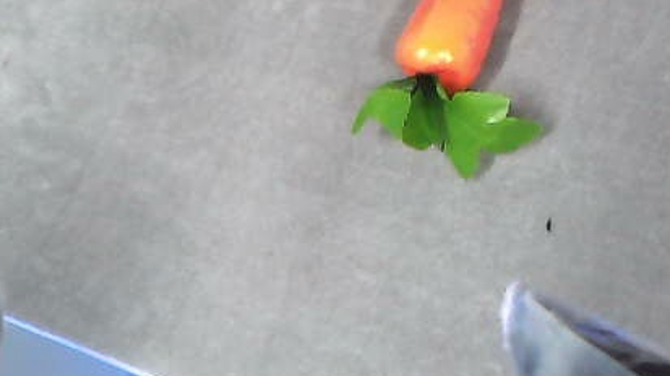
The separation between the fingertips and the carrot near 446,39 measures 25.1 cm.
